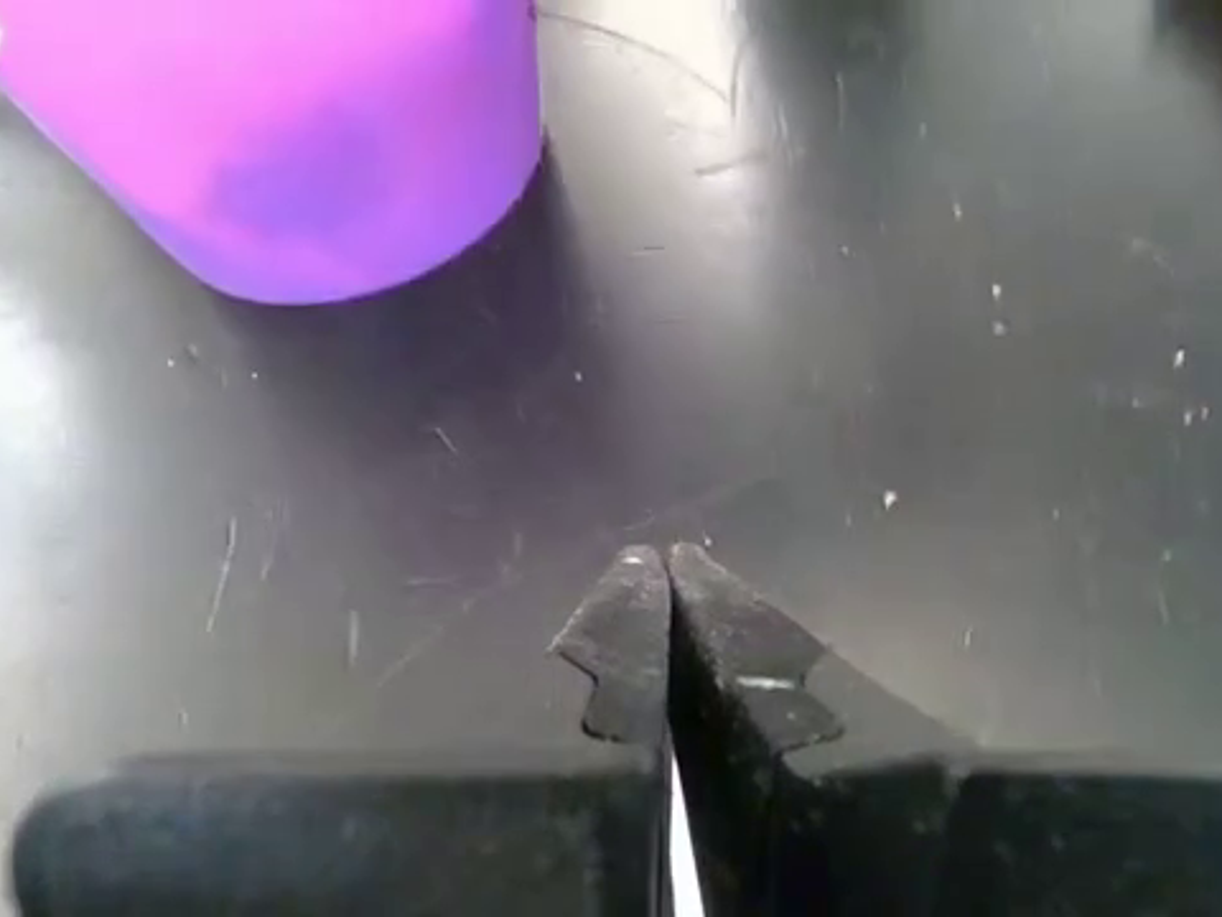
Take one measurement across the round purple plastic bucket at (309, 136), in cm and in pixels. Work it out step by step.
True size ≈ 10.7 cm
Opposite edges: (67, 151), (538, 151)
Size in pixels = 538 - 67 = 471 px
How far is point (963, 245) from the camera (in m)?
0.19
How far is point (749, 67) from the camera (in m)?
0.23
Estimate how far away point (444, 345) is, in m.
0.20
